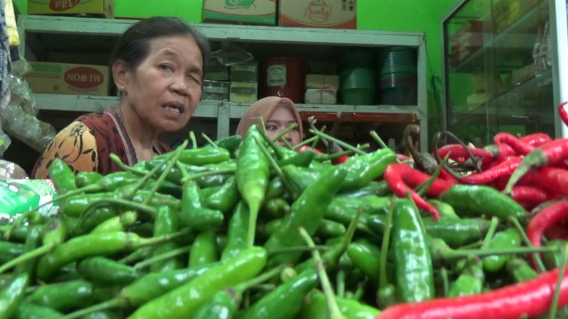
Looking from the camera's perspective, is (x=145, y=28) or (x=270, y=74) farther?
(x=270, y=74)

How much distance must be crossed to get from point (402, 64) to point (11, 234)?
3.07m

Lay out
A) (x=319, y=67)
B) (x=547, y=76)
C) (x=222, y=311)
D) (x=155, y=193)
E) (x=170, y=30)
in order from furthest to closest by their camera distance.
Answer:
(x=319, y=67) → (x=547, y=76) → (x=170, y=30) → (x=155, y=193) → (x=222, y=311)

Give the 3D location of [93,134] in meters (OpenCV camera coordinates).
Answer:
(-0.65, -0.09, 1.86)

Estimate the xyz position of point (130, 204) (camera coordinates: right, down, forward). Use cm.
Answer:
(-20, 6, 71)

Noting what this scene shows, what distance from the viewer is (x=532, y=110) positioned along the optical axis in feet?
9.61

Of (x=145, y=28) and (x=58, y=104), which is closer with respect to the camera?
(x=145, y=28)

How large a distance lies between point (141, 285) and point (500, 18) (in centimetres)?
320

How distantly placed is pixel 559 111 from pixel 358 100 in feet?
8.14

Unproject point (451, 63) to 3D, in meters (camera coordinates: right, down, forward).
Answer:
(1.20, -0.69, 3.90)

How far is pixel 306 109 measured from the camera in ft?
11.2

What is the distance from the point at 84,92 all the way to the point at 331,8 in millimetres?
1655

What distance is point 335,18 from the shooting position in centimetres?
357

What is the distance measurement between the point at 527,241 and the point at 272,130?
2.06m

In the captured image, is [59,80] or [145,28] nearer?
[145,28]

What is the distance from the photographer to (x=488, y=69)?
3.45 meters

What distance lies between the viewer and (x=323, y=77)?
3.54m

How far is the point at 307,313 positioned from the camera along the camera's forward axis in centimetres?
55

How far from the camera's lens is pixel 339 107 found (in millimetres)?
3406

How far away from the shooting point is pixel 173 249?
2.18ft

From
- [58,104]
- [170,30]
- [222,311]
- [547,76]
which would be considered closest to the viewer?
[222,311]

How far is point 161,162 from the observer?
815mm

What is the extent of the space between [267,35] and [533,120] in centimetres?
163
